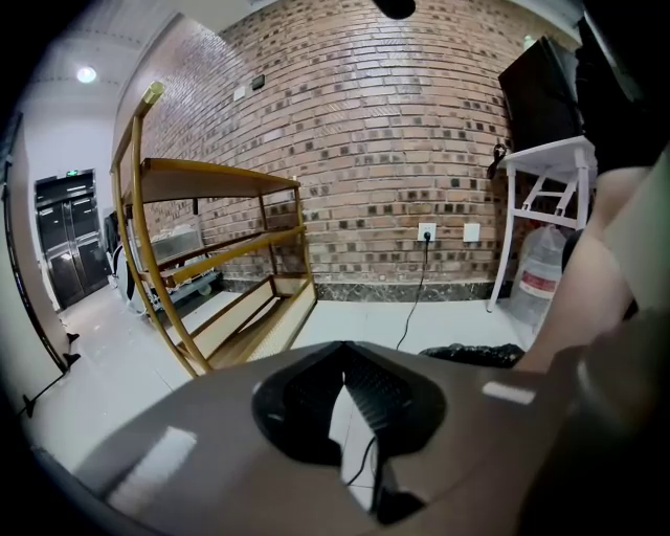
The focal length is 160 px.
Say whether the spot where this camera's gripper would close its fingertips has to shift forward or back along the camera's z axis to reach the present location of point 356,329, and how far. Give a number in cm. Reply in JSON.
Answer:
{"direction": "forward", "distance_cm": 58.9}

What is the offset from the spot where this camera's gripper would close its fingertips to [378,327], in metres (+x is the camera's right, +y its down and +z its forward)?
(0.175, 0.231, 0.583)

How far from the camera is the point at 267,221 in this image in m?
0.870

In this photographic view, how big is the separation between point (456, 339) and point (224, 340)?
39.35 inches

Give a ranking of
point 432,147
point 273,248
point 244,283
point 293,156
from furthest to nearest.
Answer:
point 244,283, point 273,248, point 293,156, point 432,147

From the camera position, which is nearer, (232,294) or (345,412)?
(345,412)

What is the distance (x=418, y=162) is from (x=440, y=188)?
6.23 inches

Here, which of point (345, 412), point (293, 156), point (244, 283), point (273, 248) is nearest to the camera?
point (345, 412)

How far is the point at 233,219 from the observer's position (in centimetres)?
91.5

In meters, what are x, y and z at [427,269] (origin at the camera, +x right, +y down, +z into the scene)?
(0.467, 0.020, 0.769)

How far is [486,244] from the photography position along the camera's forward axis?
2.116ft

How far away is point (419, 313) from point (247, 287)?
113.9 cm

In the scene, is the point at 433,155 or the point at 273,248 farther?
the point at 273,248

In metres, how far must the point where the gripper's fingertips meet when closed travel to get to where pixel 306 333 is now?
0.664

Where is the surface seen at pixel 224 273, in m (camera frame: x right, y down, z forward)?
(-0.912, 0.064, 1.105)

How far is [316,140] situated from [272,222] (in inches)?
19.74

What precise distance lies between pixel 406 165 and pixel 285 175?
610 millimetres

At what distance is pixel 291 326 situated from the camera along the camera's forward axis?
2.031 feet

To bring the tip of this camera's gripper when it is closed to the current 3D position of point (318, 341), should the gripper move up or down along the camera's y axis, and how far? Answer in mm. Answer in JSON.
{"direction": "down", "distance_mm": 278}

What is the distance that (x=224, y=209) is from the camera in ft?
2.985

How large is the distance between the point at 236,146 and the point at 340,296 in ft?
3.738

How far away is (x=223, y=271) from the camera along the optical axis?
1103 mm

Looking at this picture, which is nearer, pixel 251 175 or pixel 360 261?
pixel 251 175

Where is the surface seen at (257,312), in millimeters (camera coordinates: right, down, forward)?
(-445, 255, 788)

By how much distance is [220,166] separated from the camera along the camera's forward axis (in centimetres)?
28.2

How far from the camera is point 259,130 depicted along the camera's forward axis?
67.9 cm

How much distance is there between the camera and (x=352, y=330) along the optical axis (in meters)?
0.694
